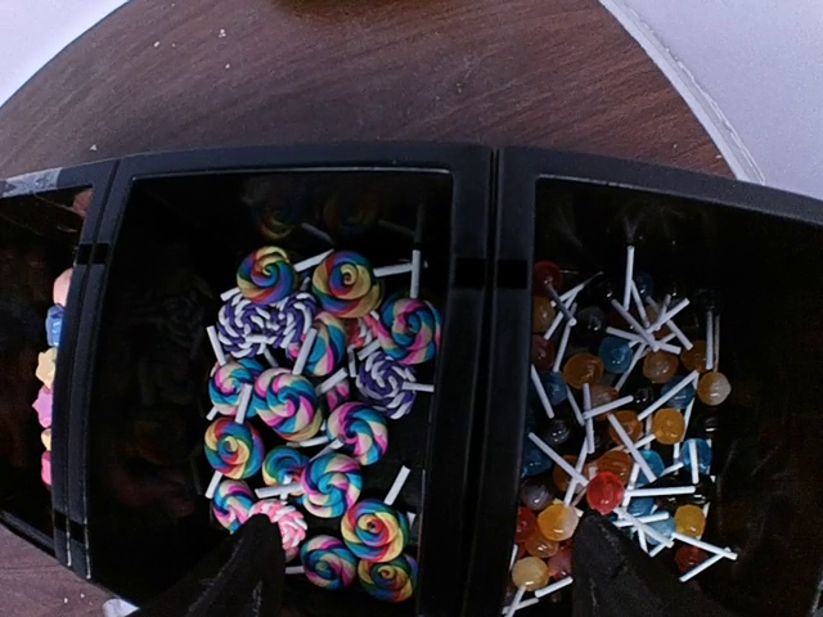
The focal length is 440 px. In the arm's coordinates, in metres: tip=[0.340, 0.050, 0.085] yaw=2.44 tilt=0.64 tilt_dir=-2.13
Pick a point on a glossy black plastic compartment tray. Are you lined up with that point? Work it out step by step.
Glossy black plastic compartment tray: at (172, 199)
Where the gripper would land if lowered straight down: (425, 538)
Error right in the image ≈ -0.083 m
Error up in the image ≈ 0.097 m
Image right, in the arm's axes = (cos(yaw), sin(yaw)) = (cos(2.44), sin(2.44)) = (-0.764, 0.645)
Image up, in the arm's axes = (-sin(yaw), cos(yaw)) = (-0.645, -0.764)
Move = error right × image right + error up × image up = -0.083 × (-0.764, 0.645) + 0.097 × (-0.645, -0.764) = (0.001, -0.128) m
New position = tip + move = (0.340, 0.050) + (0.001, -0.128) = (0.341, -0.078) m
Length of the move = √(0.001² + (-0.128)²) = 0.128 m
Lined up (within 0.02 m)? 0.128 ≥ 0.02, so no
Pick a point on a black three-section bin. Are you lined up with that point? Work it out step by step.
Black three-section bin: at (161, 241)
Where the gripper would land if lowered straight down: (425, 538)
Error right in the image ≈ -0.092 m
Error up in the image ≈ 0.086 m
Image right, in the arm's axes = (cos(yaw), sin(yaw)) = (cos(2.44), sin(2.44)) = (-0.764, 0.645)
Image up, in the arm's axes = (-sin(yaw), cos(yaw)) = (-0.645, -0.764)
Move = error right × image right + error up × image up = -0.092 × (-0.764, 0.645) + 0.086 × (-0.645, -0.764) = (0.015, -0.125) m
New position = tip + move = (0.340, 0.050) + (0.015, -0.125) = (0.355, -0.075) m
Length of the move = √(0.015² + (-0.125)²) = 0.126 m
Lined up (within 0.02 m)? 0.126 ≥ 0.02, so no
